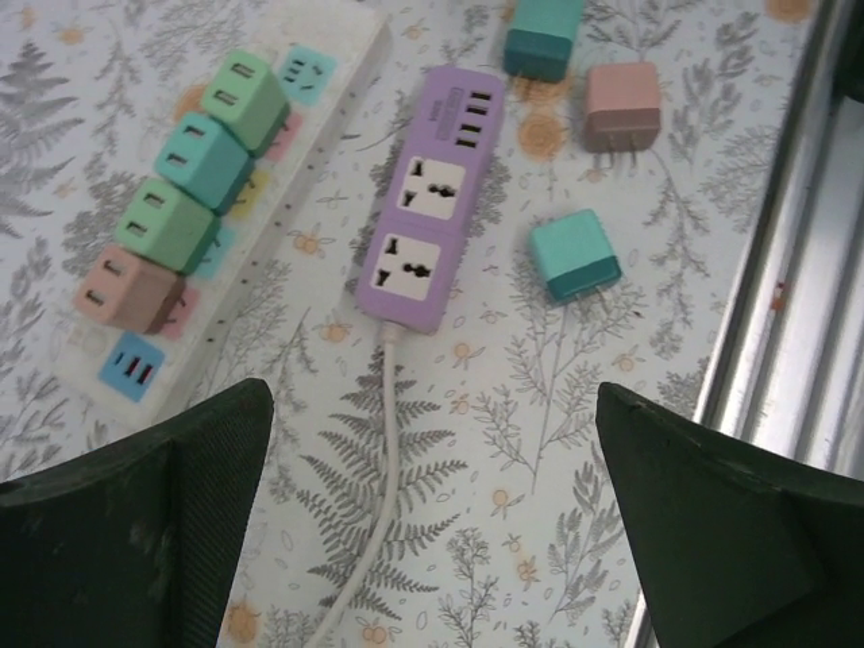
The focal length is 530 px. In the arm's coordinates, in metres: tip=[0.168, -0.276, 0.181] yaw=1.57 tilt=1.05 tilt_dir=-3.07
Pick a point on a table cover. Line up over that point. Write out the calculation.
Table cover: at (515, 446)
Where the gripper would land: (472, 407)
Offset right in the image ≈ 0.025 m
Offset up in the image ≈ -0.022 m
Image right, in the arm's axes = (cos(yaw), sin(yaw)) = (cos(1.57), sin(1.57)) = (0.001, 1.000)
Image up, in the arm's axes = (-sin(yaw), cos(yaw)) = (-1.000, 0.001)
Move = offset right × image right + offset up × image up = 0.025 × (0.001, 1.000) + (-0.022) × (-1.000, 0.001) = (0.022, 0.025) m
Goal = tip + move = (0.168, -0.276) + (0.022, 0.025) = (0.190, -0.251) m
Length of the move = √(0.022² + 0.025²) = 0.033 m
Lined up before the move (within 0.02 m)? 0.033 ≥ 0.02, so no
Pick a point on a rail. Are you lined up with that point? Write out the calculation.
Rail: at (798, 297)
Where the gripper would land: (472, 407)
Offset right in the image ≈ 0.190 m
Offset up in the image ≈ 0.062 m
Image right, in the arm's axes = (cos(yaw), sin(yaw)) = (cos(1.57), sin(1.57)) = (0.001, 1.000)
Image up, in the arm's axes = (-sin(yaw), cos(yaw)) = (-1.000, 0.001)
Move = offset right × image right + offset up × image up = 0.190 × (0.001, 1.000) + 0.062 × (-1.000, 0.001) = (-0.062, 0.190) m
Goal = tip + move = (0.168, -0.276) + (-0.062, 0.190) = (0.106, -0.086) m
Length of the move = √((-0.062)² + 0.190²) = 0.200 m
Lined up (within 0.02 m)? 0.200 ≥ 0.02, so no
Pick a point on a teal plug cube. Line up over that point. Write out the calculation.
Teal plug cube: at (574, 253)
Where the gripper would land: (472, 407)
Offset right in the image ≈ 0.061 m
Offset up in the image ≈ 0.085 m
Image right, in the arm's axes = (cos(yaw), sin(yaw)) = (cos(1.57), sin(1.57)) = (0.001, 1.000)
Image up, in the arm's axes = (-sin(yaw), cos(yaw)) = (-1.000, 0.001)
Move = offset right × image right + offset up × image up = 0.061 × (0.001, 1.000) + 0.085 × (-1.000, 0.001) = (-0.085, 0.061) m
Goal = tip + move = (0.168, -0.276) + (-0.085, 0.061) = (0.083, -0.215) m
Length of the move = √((-0.085)² + 0.061²) = 0.105 m
Lined up before the move (within 0.02 m)? 0.105 ≥ 0.02, so no
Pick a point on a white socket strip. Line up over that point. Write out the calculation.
White socket strip: at (344, 47)
Where the gripper would land: (472, 407)
Offset right in the image ≈ -0.074 m
Offset up in the image ≈ 0.224 m
Image right, in the arm's axes = (cos(yaw), sin(yaw)) = (cos(1.57), sin(1.57)) = (0.001, 1.000)
Image up, in the arm's axes = (-sin(yaw), cos(yaw)) = (-1.000, 0.001)
Move = offset right × image right + offset up × image up = -0.074 × (0.001, 1.000) + 0.224 × (-1.000, 0.001) = (-0.224, -0.074) m
Goal = tip + move = (0.168, -0.276) + (-0.224, -0.074) = (-0.056, -0.350) m
Length of the move = √((-0.224)² + (-0.074)²) = 0.236 m
Lined up before the move (within 0.02 m)? 0.236 ≥ 0.02, so no
